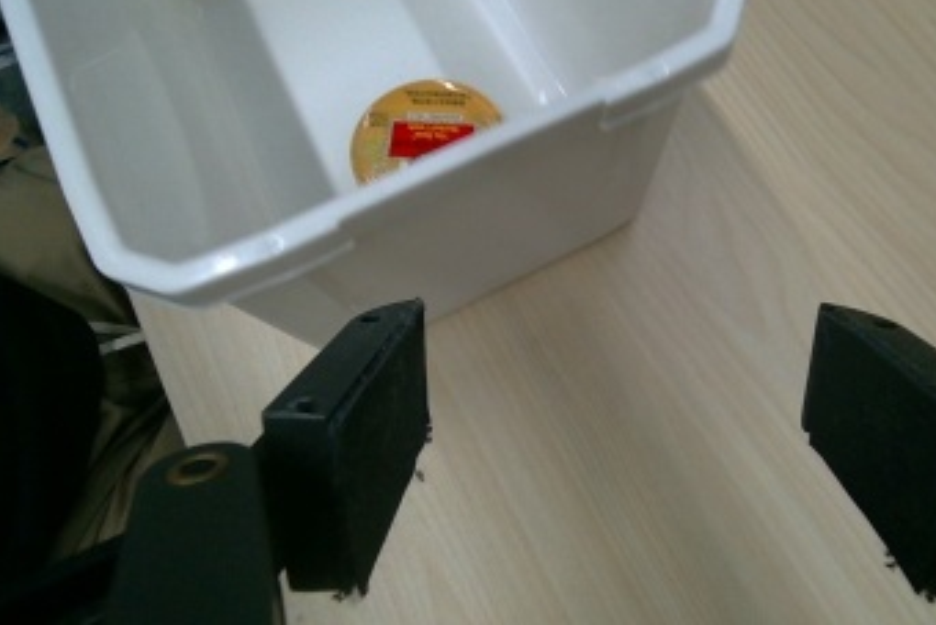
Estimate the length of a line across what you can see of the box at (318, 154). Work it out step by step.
Physical size ≈ 17.1 cm
Edges: (53, 154), (659, 154)
Size in pixels = 659 - 53 = 606 px
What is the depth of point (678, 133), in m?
0.299
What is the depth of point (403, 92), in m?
0.267
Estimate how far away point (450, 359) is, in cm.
26.2
